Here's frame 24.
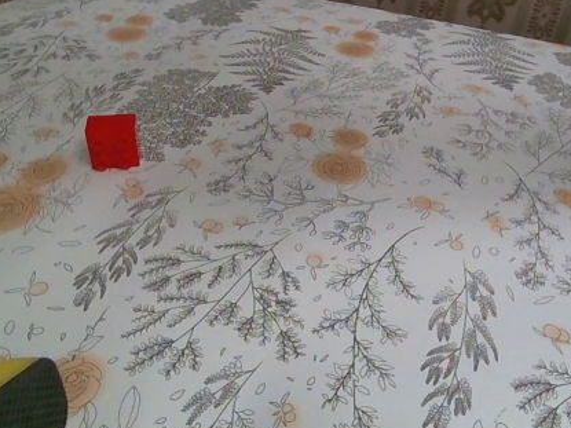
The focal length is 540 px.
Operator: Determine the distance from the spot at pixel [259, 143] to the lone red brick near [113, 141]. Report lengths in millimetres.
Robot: about 105 millimeters
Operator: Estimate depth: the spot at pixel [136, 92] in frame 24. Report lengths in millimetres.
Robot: about 458 millimeters
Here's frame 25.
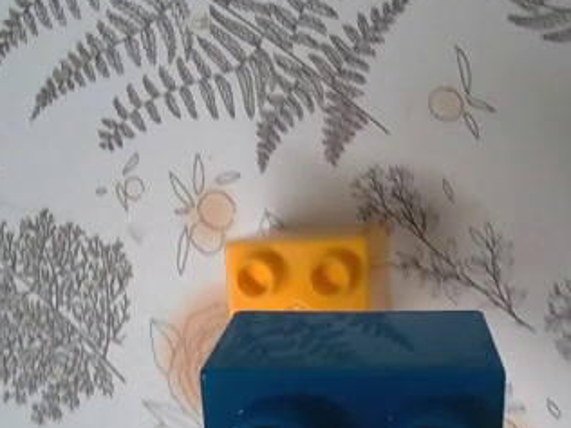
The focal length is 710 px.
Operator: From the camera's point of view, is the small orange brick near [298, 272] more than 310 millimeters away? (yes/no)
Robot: no
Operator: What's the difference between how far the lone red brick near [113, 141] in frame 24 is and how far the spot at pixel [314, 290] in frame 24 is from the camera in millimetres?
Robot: about 64 millimeters
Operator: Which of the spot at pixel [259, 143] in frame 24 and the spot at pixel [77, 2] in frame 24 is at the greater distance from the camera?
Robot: the spot at pixel [77, 2] in frame 24
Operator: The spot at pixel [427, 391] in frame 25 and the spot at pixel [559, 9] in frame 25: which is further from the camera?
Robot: the spot at pixel [559, 9] in frame 25
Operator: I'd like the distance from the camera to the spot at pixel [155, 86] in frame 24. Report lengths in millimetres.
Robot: about 468 millimeters
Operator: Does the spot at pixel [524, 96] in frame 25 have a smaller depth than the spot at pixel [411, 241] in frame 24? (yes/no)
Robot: yes
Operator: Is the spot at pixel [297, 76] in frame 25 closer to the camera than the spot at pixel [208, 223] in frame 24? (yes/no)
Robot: yes
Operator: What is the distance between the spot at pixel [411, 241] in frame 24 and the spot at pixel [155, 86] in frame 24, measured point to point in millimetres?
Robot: about 270 millimeters
